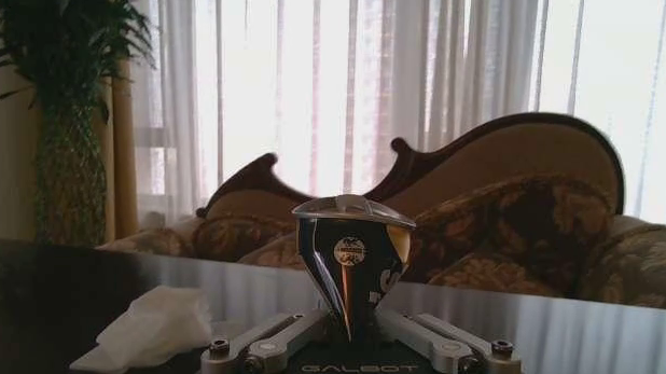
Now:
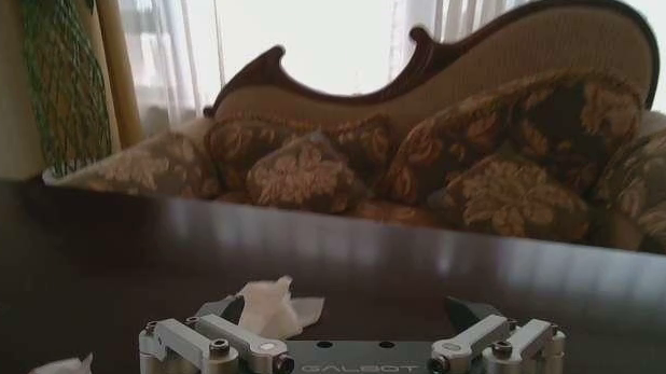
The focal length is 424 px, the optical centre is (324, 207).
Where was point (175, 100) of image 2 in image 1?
[173, 207]
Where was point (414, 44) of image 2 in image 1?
[395, 154]
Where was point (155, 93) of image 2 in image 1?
[156, 200]
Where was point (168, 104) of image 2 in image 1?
[167, 210]
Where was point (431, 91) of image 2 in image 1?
[412, 195]
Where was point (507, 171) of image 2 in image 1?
[486, 268]
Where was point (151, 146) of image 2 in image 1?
[138, 239]
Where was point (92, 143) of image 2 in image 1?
[84, 240]
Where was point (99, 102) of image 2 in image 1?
[99, 202]
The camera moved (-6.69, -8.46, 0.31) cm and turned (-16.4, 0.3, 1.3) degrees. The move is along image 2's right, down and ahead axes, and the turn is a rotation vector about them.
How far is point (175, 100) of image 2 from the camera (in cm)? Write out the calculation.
In image 1: (173, 207)
Lens distortion: small
Without the rotation = (173, 207) rotated by (16.4, -0.3, -1.3) degrees = (163, 86)
Disparity in y = 86 - 100 = -14 px
Pixels from centre = 86 - 207 = -121 px
Depth = (focal length × move down - pixels from centre × move ahead) / disparity = (424 × (-8.46) - (-121) × 0.31) / (-14) = (-3587.04 - (-37.51)) / (-14) = -3549.53 / (-14) = 253.5 cm
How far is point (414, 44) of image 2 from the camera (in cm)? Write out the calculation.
In image 1: (395, 154)
Lens distortion: small
Without the rotation = (395, 154) rotated by (16.4, -0.3, -1.3) degrees = (396, 21)
Disparity in y = 21 - 44 = -23 px
Pixels from centre = 21 - 207 = -186 px
Depth = (focal length × move down - pixels from centre × move ahead) / disparity = (424 × (-8.46) - (-186) × 0.31) / (-23) = (-3587.04 - (-57.66)) / (-23) = -3529.38 / (-23) = 153.5 cm
